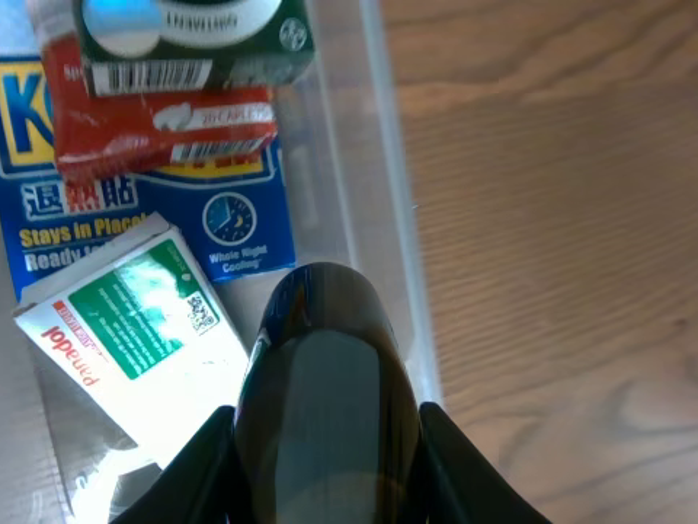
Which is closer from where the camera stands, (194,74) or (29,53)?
(194,74)

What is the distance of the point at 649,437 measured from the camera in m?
0.316

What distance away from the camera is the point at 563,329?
28.8cm

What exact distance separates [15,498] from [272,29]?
0.662 ft

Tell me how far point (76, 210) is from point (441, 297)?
0.178m

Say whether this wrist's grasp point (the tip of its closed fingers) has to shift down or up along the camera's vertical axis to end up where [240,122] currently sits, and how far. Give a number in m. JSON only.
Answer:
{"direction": "up", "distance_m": 0.079}

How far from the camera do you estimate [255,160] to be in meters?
0.184

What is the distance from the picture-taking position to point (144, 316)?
0.142m

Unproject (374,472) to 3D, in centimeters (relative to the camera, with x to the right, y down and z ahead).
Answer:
(0.4, 3.2, 7.1)

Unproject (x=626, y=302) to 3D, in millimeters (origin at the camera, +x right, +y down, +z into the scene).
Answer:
(173, 25, 307)

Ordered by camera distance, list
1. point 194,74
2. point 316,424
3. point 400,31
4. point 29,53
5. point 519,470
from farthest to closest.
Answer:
point 519,470, point 400,31, point 29,53, point 194,74, point 316,424

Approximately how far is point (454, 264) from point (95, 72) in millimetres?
194

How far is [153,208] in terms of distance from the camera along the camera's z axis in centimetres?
16.9

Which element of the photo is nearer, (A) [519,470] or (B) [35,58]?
(B) [35,58]

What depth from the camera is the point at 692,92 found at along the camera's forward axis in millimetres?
330

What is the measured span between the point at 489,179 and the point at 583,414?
0.154 metres

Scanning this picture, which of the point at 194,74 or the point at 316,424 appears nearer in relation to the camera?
the point at 316,424

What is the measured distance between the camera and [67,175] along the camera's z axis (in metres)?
0.142

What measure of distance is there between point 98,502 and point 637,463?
315 millimetres

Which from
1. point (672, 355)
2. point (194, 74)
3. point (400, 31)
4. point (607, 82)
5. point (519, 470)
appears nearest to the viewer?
point (194, 74)

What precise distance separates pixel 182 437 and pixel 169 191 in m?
0.088

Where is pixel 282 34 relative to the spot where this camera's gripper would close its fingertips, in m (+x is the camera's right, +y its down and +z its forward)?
(-0.011, -0.097, 0.035)

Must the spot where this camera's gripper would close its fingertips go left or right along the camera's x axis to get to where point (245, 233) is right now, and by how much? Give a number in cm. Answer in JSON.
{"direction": "left", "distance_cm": 3.3}

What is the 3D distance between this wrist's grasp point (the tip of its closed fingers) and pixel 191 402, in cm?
8.0

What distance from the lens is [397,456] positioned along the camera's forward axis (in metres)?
0.075

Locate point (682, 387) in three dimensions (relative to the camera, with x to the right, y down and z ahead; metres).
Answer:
(0.221, 0.084, 0.327)

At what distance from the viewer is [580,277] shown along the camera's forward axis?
0.961ft
